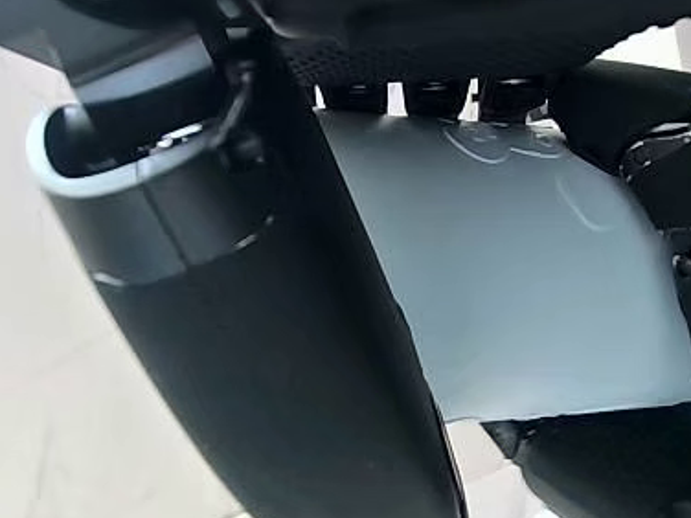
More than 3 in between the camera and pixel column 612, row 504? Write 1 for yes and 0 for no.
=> 1
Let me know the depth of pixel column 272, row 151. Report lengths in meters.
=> Roughly 0.064 m from the viewpoint.
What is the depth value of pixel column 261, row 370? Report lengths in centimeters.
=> About 7.4 cm from the camera.
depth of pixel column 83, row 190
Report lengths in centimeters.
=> About 6.3 cm.
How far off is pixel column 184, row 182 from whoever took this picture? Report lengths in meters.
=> Estimated at 0.063 m.
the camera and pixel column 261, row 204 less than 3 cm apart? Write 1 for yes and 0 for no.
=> 0
